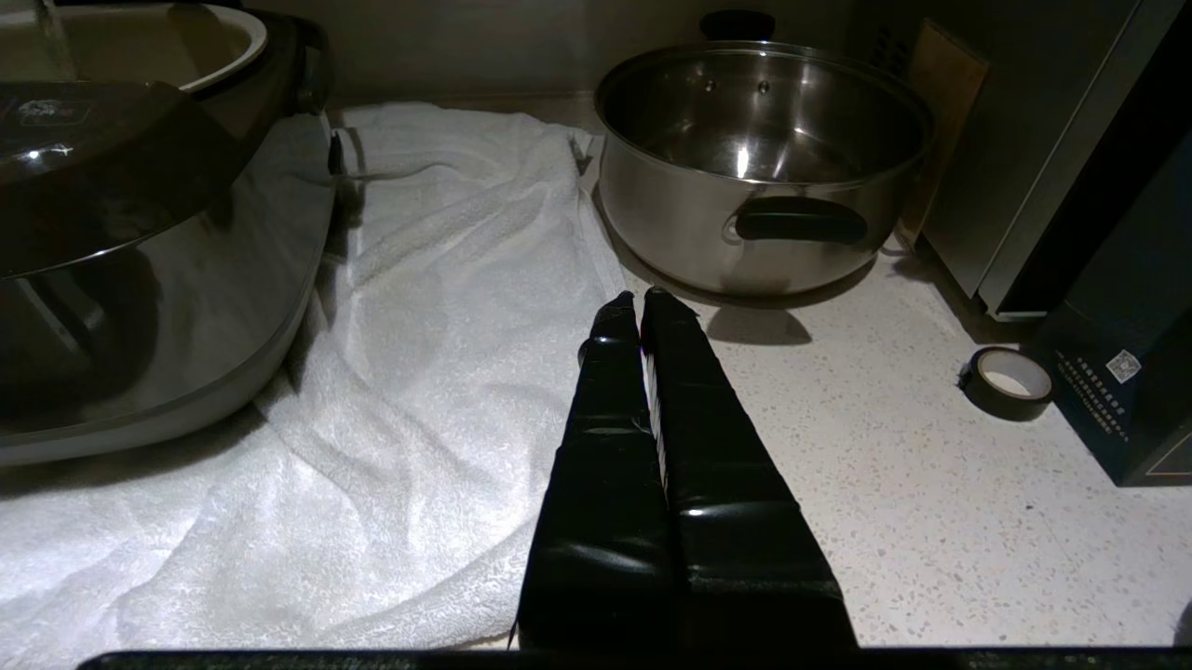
In reality, the steel pan at 764,158 is 21.9 cm wide.
The tape roll at 1007,381 and the white towel at 438,307 are 39.5 cm apart.
Checking the steel pan at 764,158 against the counter at 931,485, the one with less depth is the counter.
